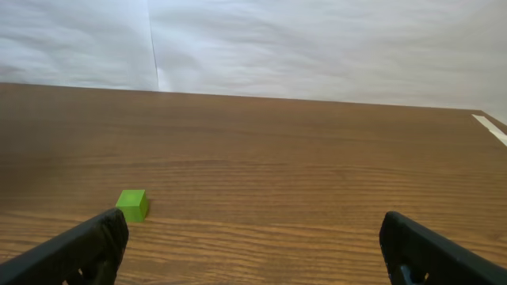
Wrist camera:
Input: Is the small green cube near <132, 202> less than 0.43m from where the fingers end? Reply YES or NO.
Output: YES
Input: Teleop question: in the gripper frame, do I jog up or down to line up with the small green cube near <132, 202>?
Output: down
